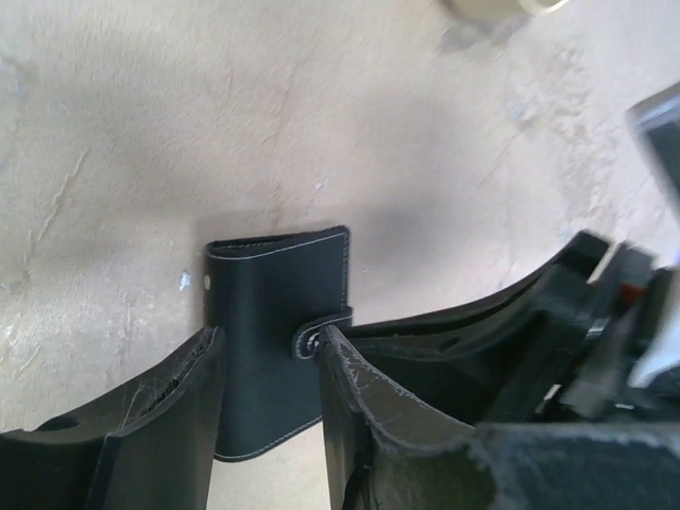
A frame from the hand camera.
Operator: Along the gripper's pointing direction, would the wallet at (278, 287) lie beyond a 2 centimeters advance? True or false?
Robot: True.
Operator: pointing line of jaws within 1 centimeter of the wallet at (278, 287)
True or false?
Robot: False.
